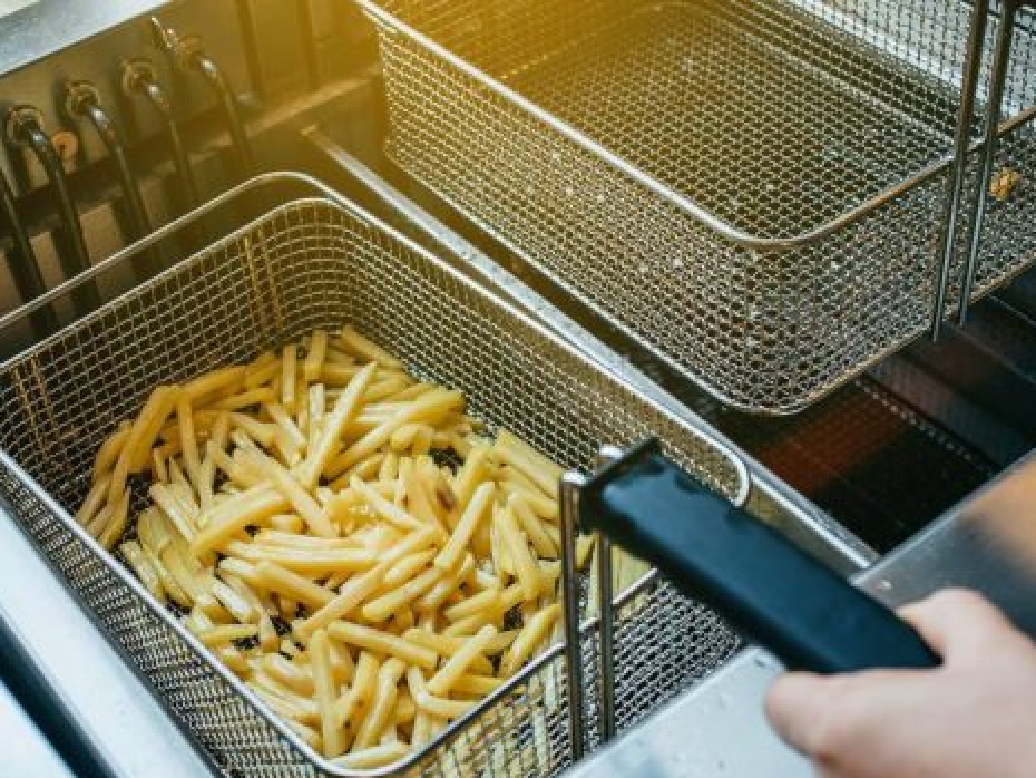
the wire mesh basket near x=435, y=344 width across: 23cm
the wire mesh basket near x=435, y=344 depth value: 106cm
